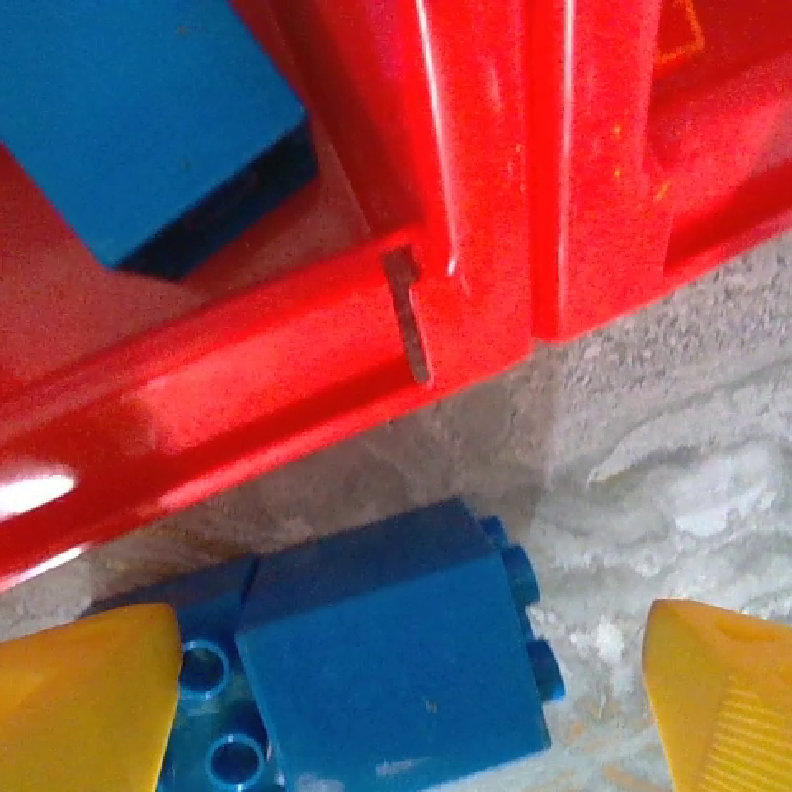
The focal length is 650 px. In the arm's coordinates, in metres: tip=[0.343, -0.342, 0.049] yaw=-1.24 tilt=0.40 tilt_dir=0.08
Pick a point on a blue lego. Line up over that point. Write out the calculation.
Blue lego: pixel (393, 652)
Spot straight below the gripper: (409, 640)
Error right in the image ~ -0.002 m
Error up in the image ~ 0.000 m
Image right, in the arm's axes = (cos(yaw), sin(yaw)) = (cos(-1.24), sin(-1.24)) = (0.325, -0.946)
Image up, in the arm's axes = (-sin(yaw), cos(yaw)) = (0.946, 0.325)
Move = error right * image right + error up * image up = -0.002 * (0.325, -0.946) + 0.000 * (0.946, 0.325) = (-0.001, 0.002) m
Goal = tip + move = (0.343, -0.342) + (-0.001, 0.002) = (0.342, -0.340) m
Distance to move = sqrt((-0.001)**2 + 0.002**2) = 0.002 m
Lined up to begin with (within 0.02 m)? 0.002 < 0.02, so yes
